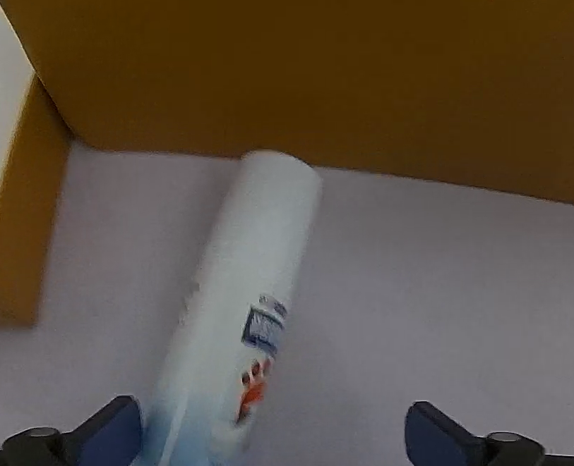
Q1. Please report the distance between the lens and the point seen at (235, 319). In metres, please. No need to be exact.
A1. That's 0.17 metres.

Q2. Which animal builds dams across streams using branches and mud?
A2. Beavers build dams out of branches and mud.

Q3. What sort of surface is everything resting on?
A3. A plain, smooth greyish surface.

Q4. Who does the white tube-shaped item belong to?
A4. Can't tell from the photo.

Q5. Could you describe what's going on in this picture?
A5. A white, tube-shaped item with blue and red markings lies at a slant on a plain surface, next to brownish-orange panels. The dark tips of a gripper show at the bottom left and bottom right. The picture is a little blurry.

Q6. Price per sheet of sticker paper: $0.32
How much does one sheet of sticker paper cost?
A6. $0.32

